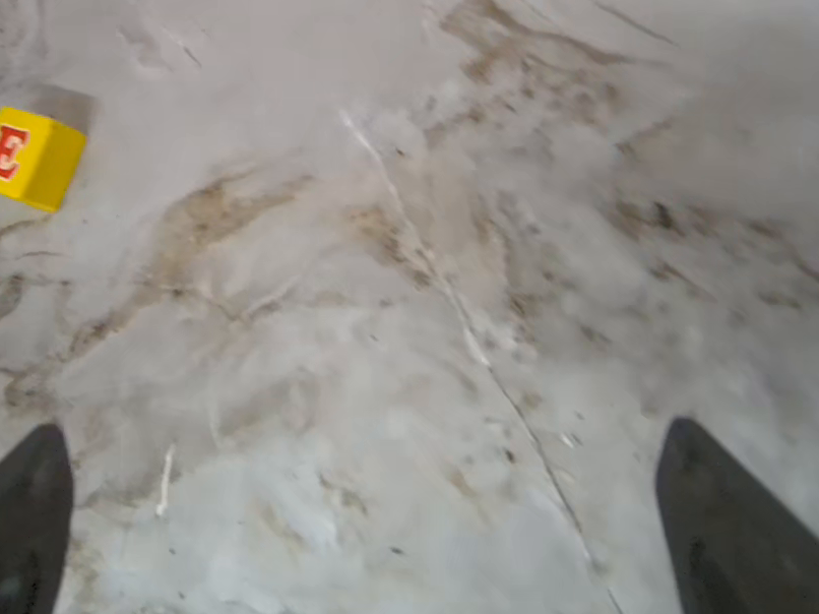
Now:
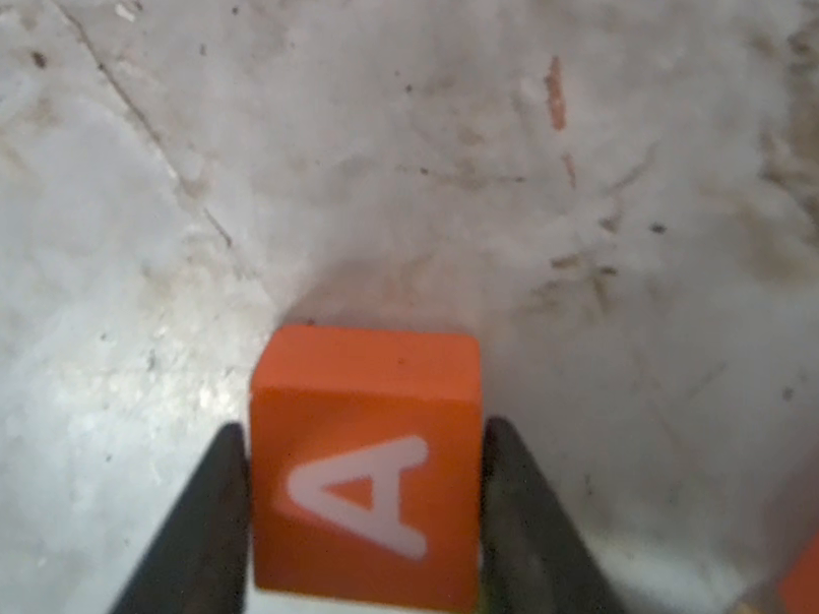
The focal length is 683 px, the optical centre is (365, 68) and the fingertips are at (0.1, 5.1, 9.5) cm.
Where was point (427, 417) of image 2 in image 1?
out of view
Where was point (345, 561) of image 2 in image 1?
out of view
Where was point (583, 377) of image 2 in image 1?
out of view
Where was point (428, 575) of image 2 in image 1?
out of view
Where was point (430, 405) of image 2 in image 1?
out of view
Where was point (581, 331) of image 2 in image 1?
out of view
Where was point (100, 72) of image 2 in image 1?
[547, 474]
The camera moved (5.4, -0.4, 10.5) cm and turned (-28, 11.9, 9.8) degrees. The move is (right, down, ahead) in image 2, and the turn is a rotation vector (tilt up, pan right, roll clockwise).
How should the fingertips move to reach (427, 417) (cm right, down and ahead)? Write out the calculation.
In image 1: out of view, so can't triangulate
Depth ≈ 8.4 cm
Right of the camera ≈ 0.8 cm
Down from the camera ≈ 4.0 cm
Offset = (right, down, depth) − fingertips = (0.8, 4.0, 8.4) − (0.1, 5.1, 9.5) = (0.7, -1.1, -1.1) cm
Between the fingers? maybe
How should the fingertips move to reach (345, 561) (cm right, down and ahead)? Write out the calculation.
In image 1: out of view, so can't triangulate
Depth ≈ 8.7 cm
Right of the camera ≈ -0.3 cm
Down from the camera ≈ 5.9 cm
Offset = (right, down, depth) − fingertips = (-0.3, 5.9, 8.7) − (0.1, 5.1, 9.5) = (-0.4, 0.8, -0.8) cm
Between the fingers? yes
